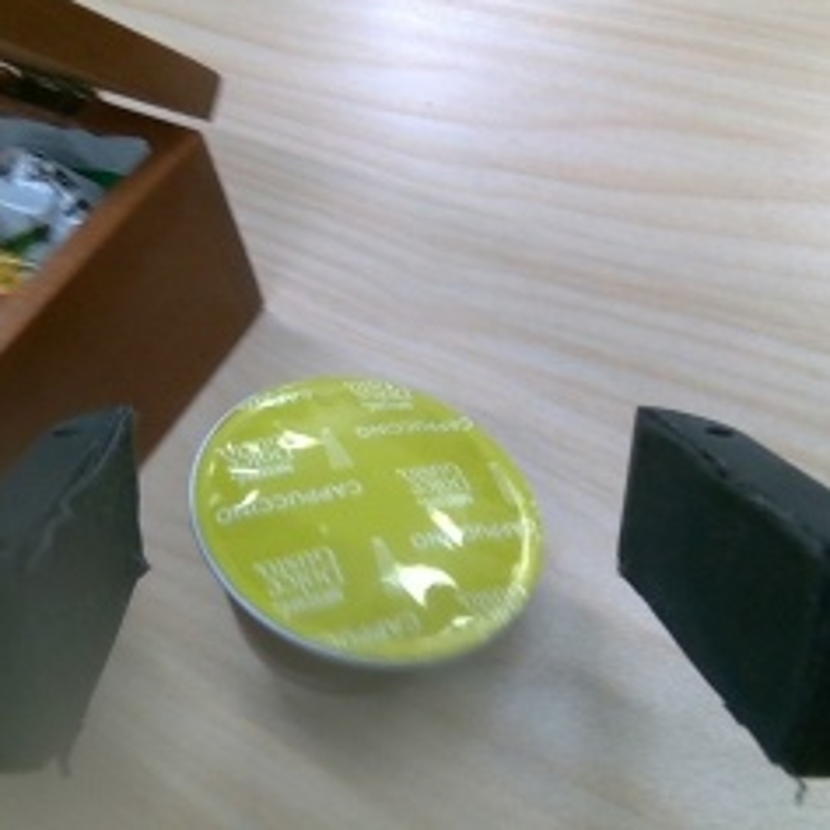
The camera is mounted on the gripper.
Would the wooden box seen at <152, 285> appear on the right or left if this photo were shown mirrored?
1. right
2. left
1. right
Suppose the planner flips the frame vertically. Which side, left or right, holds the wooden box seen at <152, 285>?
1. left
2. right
1. left
